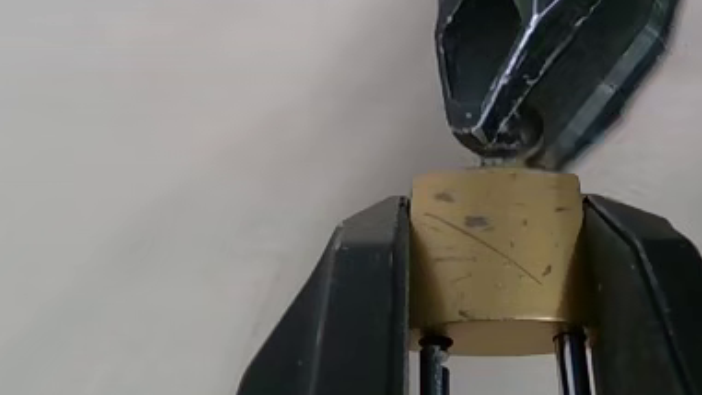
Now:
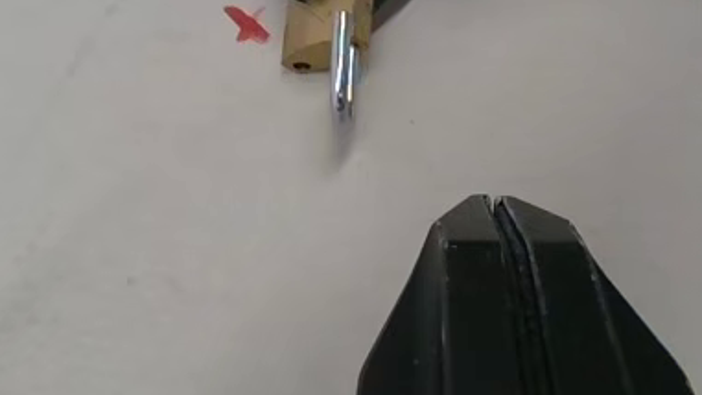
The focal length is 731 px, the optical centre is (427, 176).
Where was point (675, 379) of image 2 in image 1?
on the gripper
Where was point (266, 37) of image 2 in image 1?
hidden
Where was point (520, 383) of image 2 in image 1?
on the gripper
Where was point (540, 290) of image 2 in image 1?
on the gripper
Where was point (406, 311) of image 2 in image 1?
on the gripper
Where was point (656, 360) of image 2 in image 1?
on the gripper
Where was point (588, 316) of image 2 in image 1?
on the gripper
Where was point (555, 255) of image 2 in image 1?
on the gripper
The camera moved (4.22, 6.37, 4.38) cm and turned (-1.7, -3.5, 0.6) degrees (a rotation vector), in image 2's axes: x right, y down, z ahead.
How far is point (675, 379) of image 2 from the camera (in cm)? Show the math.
Same point in image 1: it moves with the camera, so can't triangulate
Depth by eye: about 6.5 cm
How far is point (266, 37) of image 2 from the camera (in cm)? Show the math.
Same point in image 1: hidden, so can't triangulate
Depth by eye: about 16.2 cm
